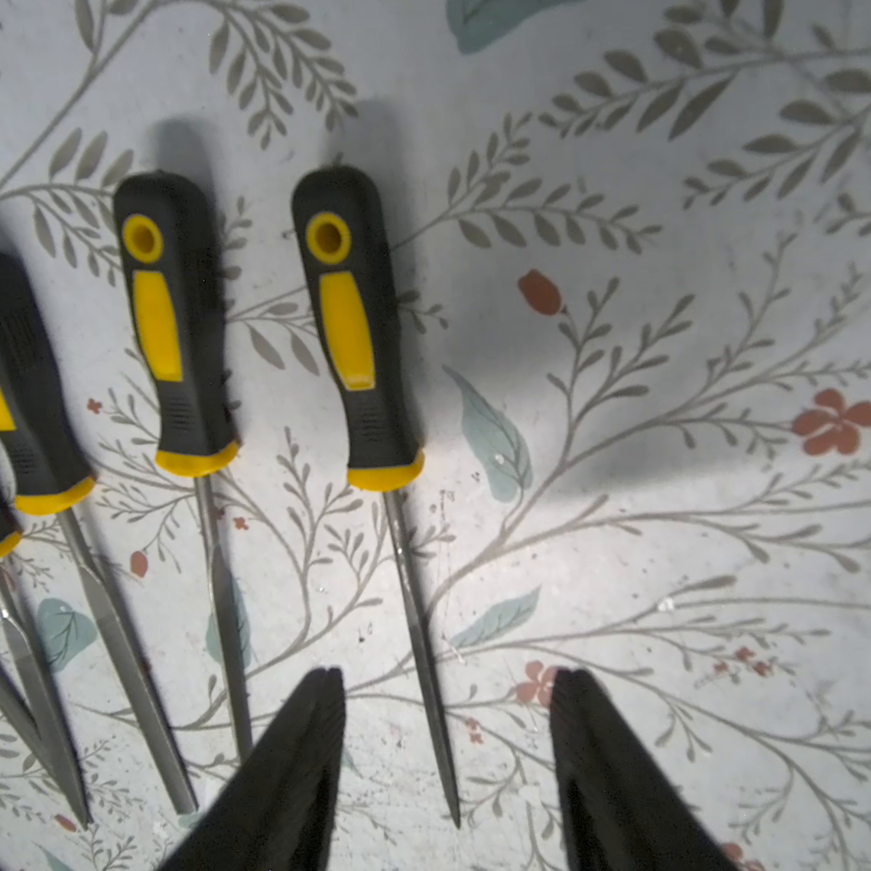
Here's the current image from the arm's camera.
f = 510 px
### If the gripper moves 2 centimetres in the direction it points, is it still short of the laid-out files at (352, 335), or not? (Y/N)
Y

### wrist camera: gripper needs up or down to point at the laid-out files?
up

### Q: lateral offset of the laid-out files from the end effector's fingertips.
left by 2.1 centimetres

